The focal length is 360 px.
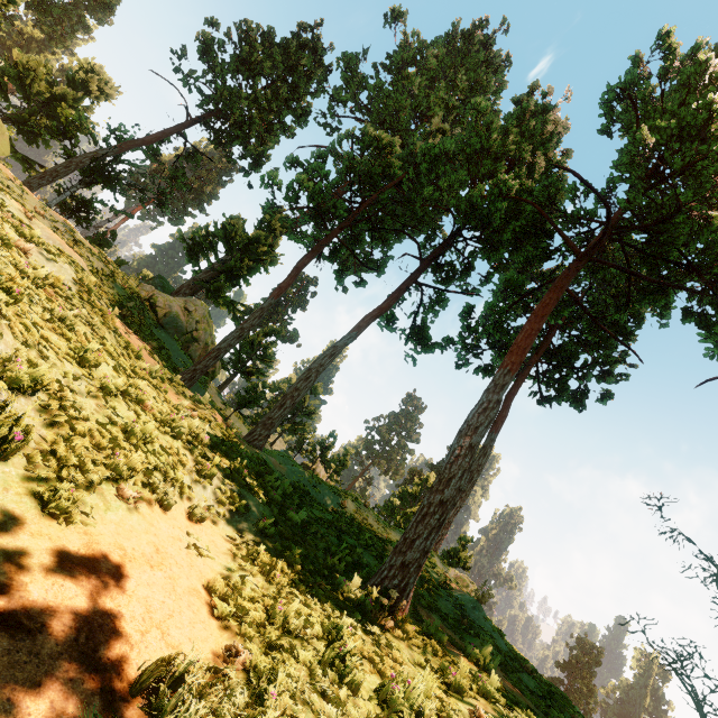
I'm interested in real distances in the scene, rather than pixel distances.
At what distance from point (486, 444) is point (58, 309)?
20348 millimetres

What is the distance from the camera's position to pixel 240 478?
9.49m

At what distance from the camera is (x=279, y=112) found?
3186 cm

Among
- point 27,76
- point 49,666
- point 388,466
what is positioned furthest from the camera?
point 388,466

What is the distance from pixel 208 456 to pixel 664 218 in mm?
17688

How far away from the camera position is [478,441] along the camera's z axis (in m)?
10.3

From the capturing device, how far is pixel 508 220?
19.7 metres

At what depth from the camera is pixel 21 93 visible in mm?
29719

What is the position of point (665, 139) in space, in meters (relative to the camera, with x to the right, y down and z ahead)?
(11.06, -7.91, 12.95)

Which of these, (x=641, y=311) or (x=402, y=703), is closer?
(x=402, y=703)

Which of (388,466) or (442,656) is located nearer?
(442,656)

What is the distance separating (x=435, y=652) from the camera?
731 cm

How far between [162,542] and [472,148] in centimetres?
2223

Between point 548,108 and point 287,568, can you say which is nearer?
point 287,568

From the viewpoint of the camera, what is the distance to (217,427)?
12.1m

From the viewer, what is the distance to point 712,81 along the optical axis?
48.8 ft

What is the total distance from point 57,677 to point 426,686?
4862mm

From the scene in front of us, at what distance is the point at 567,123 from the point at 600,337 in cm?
1369

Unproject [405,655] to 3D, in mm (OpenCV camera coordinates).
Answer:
(873, 5566, 6734)

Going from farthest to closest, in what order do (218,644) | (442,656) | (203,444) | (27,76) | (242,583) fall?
(27,76) → (203,444) → (442,656) → (242,583) → (218,644)

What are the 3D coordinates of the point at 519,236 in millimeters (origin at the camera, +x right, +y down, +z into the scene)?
(8303, -6336, 18516)

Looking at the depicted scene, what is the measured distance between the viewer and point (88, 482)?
526 centimetres

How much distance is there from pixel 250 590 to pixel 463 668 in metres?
4.26
